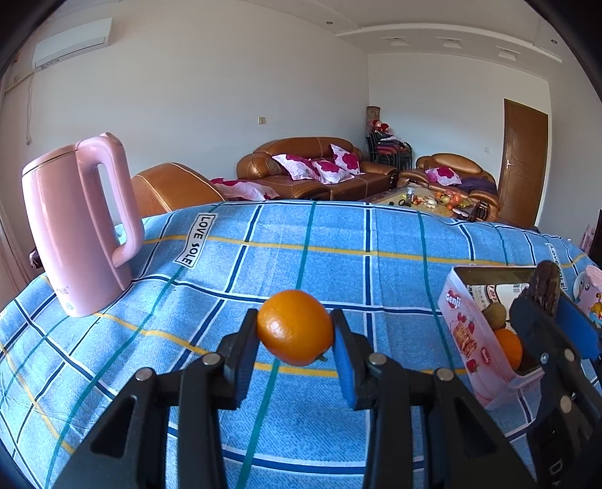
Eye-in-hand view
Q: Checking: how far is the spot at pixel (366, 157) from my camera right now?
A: Roughly 367.0 centimeters.
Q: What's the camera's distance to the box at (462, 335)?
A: Roughly 16.4 centimeters.
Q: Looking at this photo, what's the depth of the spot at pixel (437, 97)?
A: Roughly 264.6 centimeters.
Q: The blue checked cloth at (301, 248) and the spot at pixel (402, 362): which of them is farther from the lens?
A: The blue checked cloth at (301, 248).
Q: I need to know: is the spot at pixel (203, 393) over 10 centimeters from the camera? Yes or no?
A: No.
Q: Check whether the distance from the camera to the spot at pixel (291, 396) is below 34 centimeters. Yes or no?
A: Yes.
